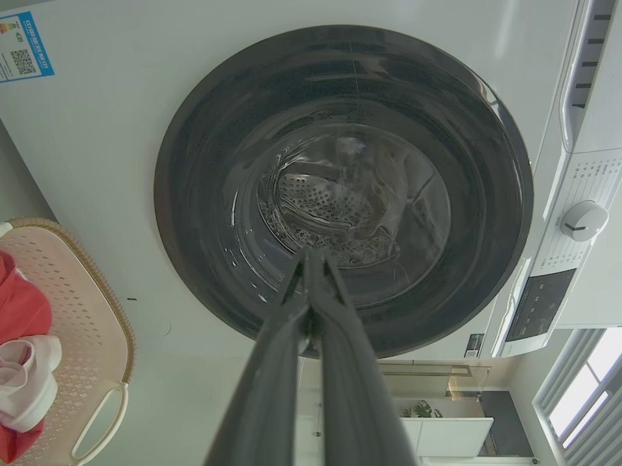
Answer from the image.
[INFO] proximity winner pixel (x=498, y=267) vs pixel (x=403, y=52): pixel (x=403, y=52)
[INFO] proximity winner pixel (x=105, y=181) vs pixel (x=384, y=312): pixel (x=105, y=181)
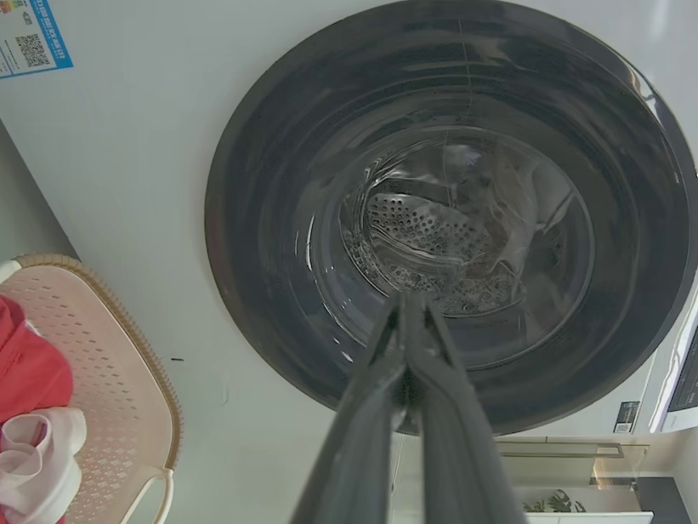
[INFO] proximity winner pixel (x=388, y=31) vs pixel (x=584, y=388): pixel (x=388, y=31)
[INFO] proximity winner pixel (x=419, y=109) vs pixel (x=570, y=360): pixel (x=419, y=109)
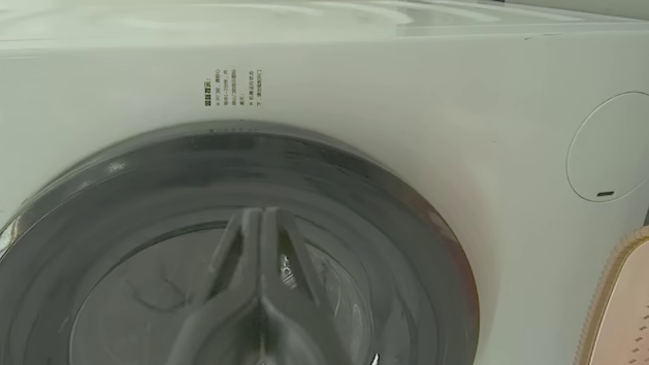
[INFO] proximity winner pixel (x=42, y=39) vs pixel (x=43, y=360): pixel (x=42, y=39)
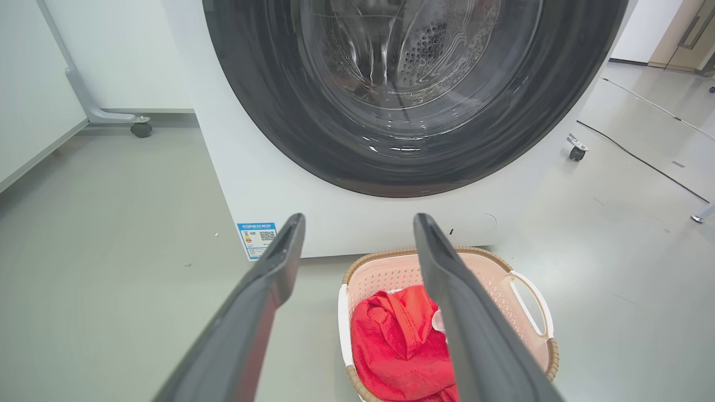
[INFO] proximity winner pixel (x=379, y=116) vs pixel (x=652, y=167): pixel (x=379, y=116)
